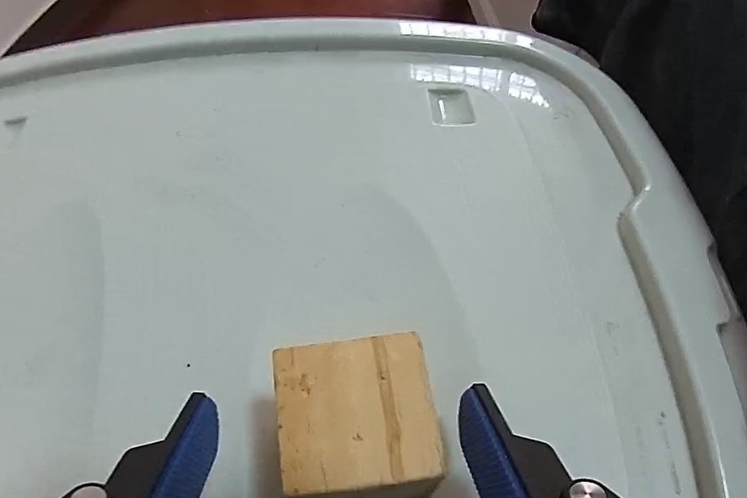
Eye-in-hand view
Input: Quick check: width of the wooden block?
(A) 3.5 cm
(B) 5.6 cm
(C) 2.1 cm
(D) 1.3 cm
Output: A
Input: Who's closer to the camera, the wooden block or the plastic lid?
(A) the plastic lid
(B) the wooden block
Output: B
